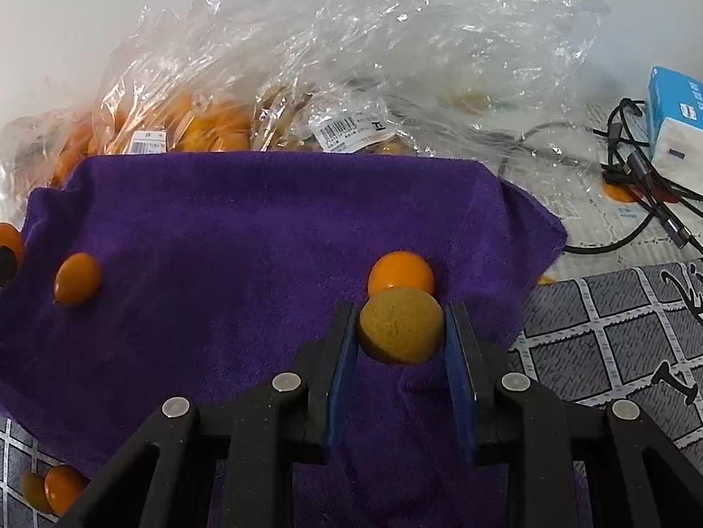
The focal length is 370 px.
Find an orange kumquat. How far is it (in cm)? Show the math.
Pixel: (401, 274)
Edges: (369, 275), (432, 271)
Size in pixels = √((432 − 369)² + (275 − 271)²) = 63 px
Actual size ≈ 3.0 cm
Distance from the camera = focal length × actual size / size in pixels = 370 × 3.0 / 63 = 17.6 cm
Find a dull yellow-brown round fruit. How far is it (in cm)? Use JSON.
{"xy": [401, 325], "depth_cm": 10.4}
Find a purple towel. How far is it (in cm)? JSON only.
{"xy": [226, 243], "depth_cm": 21.3}
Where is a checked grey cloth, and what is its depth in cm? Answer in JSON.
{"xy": [663, 350], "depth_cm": 15.1}
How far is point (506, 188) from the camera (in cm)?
21.8
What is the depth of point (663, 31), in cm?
29.8
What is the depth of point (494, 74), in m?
0.27
